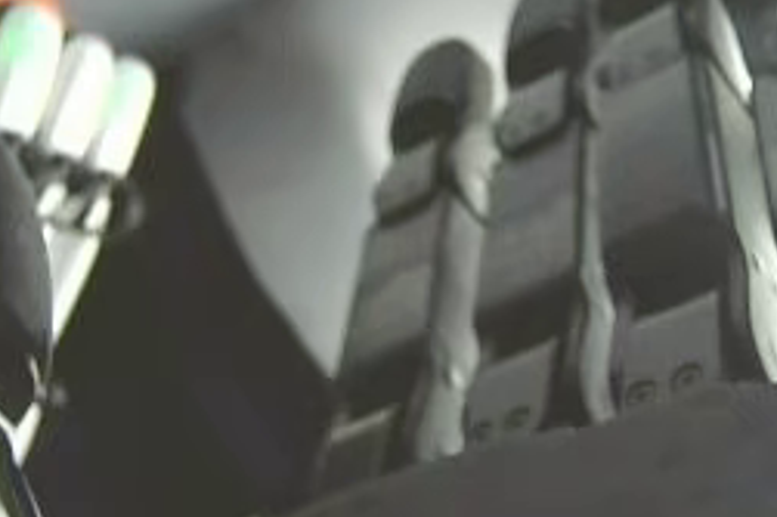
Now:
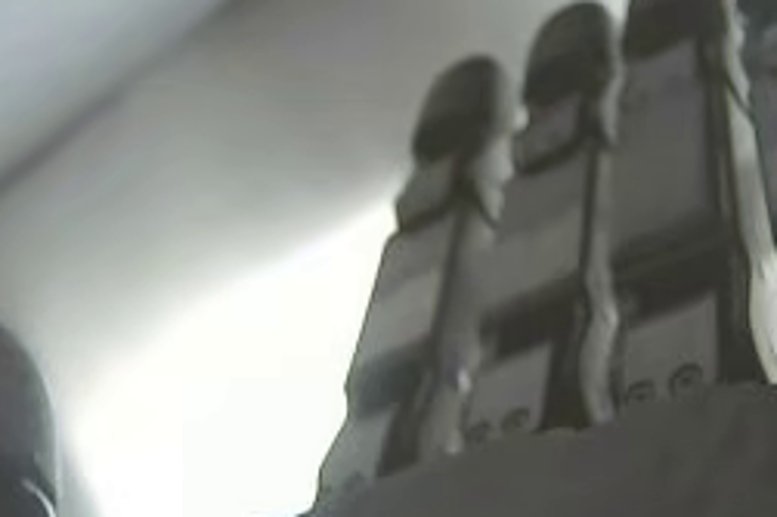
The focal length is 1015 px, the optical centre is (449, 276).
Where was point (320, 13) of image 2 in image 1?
out of view
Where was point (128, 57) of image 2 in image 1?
out of view
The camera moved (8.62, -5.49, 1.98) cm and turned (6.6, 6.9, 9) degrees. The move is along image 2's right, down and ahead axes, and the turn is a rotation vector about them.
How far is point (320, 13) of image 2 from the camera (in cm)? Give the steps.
Same point in image 1: out of view, so can't triangulate
Depth ≈ 36.5 cm
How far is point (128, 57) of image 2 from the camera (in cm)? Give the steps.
Same point in image 1: out of view, so can't triangulate
Depth ≈ 37.0 cm
